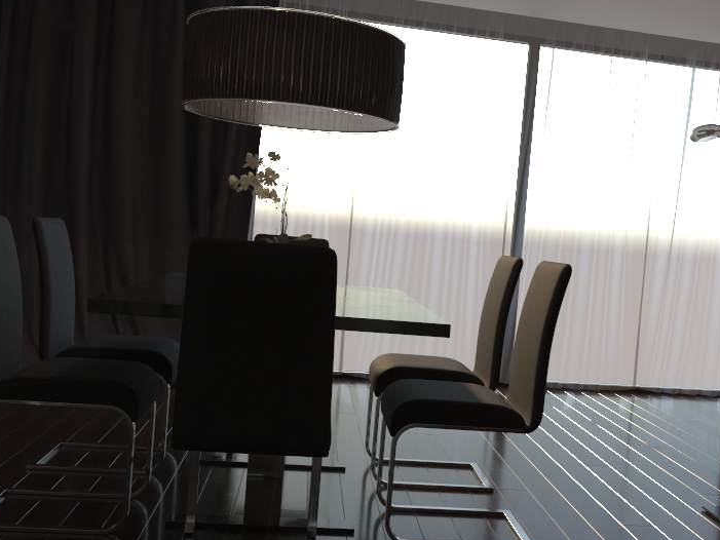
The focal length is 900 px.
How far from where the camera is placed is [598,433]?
4.98m

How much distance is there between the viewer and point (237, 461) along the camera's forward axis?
3.82 metres

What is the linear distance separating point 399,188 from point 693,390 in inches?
106

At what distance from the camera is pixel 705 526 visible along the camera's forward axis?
337 centimetres

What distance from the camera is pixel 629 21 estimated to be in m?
5.65

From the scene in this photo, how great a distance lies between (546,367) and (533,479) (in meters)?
1.13

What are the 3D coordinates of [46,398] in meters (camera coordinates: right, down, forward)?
(-0.96, 0.40, 2.85)

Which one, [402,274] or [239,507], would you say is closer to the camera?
[239,507]

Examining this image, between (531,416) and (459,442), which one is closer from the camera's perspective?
(531,416)

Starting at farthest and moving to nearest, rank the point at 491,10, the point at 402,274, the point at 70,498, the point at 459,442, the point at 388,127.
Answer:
the point at 402,274 > the point at 491,10 > the point at 459,442 > the point at 388,127 > the point at 70,498

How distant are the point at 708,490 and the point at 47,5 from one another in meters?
4.60

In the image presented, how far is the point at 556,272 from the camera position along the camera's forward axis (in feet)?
9.86

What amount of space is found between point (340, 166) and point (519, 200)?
1306mm

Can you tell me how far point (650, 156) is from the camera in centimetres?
646

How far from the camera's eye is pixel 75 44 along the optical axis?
5.61m

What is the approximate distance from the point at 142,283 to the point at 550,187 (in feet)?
12.5

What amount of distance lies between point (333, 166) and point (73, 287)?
103 inches

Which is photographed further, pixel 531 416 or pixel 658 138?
pixel 658 138

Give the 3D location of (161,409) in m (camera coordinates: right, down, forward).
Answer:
(-1.04, 0.73, 4.83)

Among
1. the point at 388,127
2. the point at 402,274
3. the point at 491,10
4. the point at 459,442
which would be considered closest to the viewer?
the point at 388,127

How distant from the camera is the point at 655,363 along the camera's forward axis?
21.6 feet

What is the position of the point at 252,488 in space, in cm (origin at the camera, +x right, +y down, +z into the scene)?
(-35, 72, 302)

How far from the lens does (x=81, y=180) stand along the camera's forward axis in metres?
5.61
